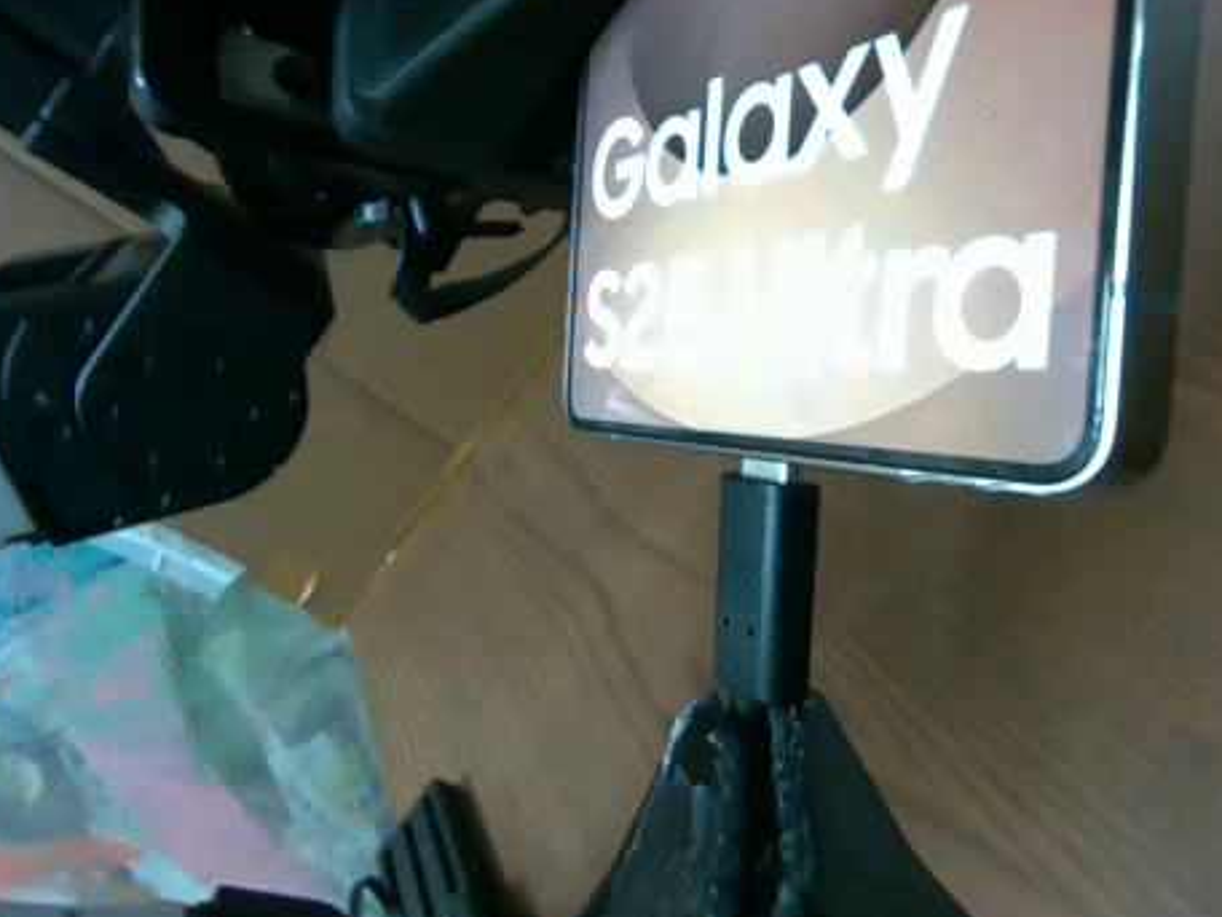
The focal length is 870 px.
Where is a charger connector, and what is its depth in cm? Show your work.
Location: (762, 575)
Edges: (757, 702), (772, 461)
Apparent size = √((772 − 757)² + (702 − 461)²) = 241 px
True size ≈ 2.4 cm
Distance from the camera = focal length × true size ÷ apparent size = 870 × 2.4 ÷ 241 = 8.7 cm
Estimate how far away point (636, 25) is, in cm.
10.4
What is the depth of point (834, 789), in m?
0.074
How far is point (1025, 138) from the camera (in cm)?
6.6
